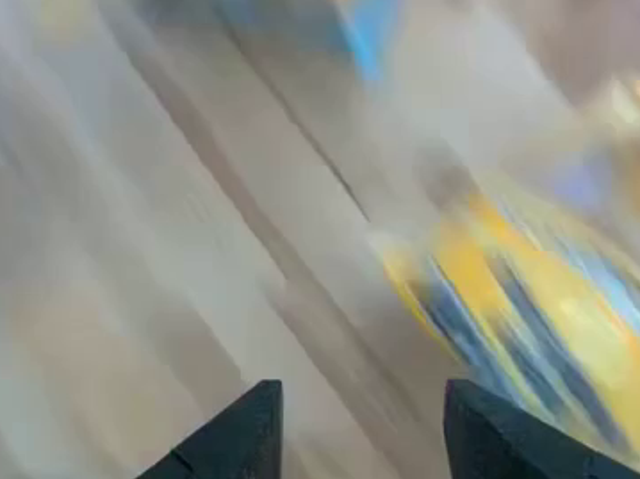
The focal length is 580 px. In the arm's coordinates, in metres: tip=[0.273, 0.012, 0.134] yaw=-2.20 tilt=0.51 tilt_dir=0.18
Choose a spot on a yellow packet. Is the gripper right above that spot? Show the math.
Yellow packet: pixel (576, 351)
Going straight down, the gripper lands at: (457, 364)
Offset right in the image ≈ 0.037 m
Offset up in the image ≈ 0.006 m
Image right, in the arm's axes = (cos(yaw), sin(yaw)) = (cos(-2.20), sin(-2.20)) = (-0.589, -0.808)
Image up, in the arm's axes = (-sin(yaw), cos(yaw)) = (0.808, -0.589)
Move = offset right × image right + offset up × image up = 0.037 × (-0.589, -0.808) + 0.006 × (0.808, -0.589) = (-0.017, -0.033) m
Target = tip + move = (0.273, 0.012) + (-0.017, -0.033) = (0.256, -0.021) m
Distance to move = √((-0.017)² + (-0.033)²) = 0.037 m
Lined up (within 0.02 m)? 0.037 ≥ 0.02, so no
